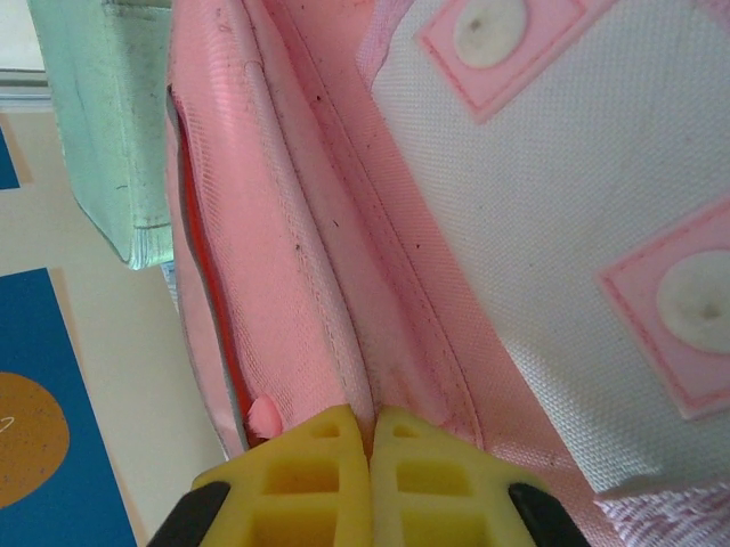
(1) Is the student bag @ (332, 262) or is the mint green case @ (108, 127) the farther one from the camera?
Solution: I think the mint green case.
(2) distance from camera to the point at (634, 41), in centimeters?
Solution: About 7.2cm.
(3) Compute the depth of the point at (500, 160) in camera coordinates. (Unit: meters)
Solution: Approximately 0.092m.
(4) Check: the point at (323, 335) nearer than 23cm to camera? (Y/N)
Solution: Y
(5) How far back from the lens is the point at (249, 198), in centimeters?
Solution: 11.0cm, roughly.
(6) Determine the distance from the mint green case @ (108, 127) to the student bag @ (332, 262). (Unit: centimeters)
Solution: 31.5cm or so.
